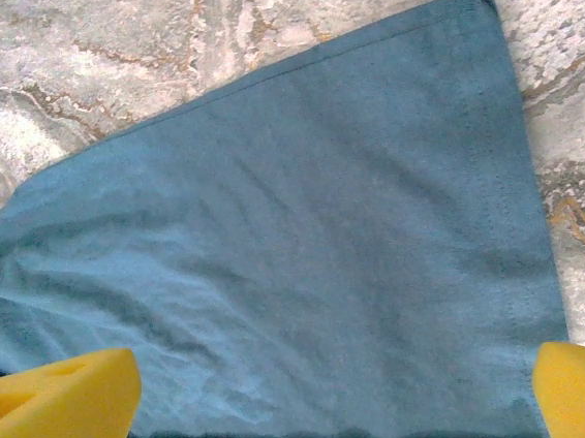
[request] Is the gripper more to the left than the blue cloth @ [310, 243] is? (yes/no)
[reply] no
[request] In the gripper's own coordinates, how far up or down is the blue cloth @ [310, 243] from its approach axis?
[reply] The gripper should go 0.021m down.
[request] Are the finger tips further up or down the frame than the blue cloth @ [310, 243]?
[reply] The finger tips are further down in the frame.
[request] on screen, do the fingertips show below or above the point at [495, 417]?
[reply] In the camera image, the fingertips are above the point at [495, 417].
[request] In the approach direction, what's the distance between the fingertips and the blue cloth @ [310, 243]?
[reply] Looks like 0.093m.
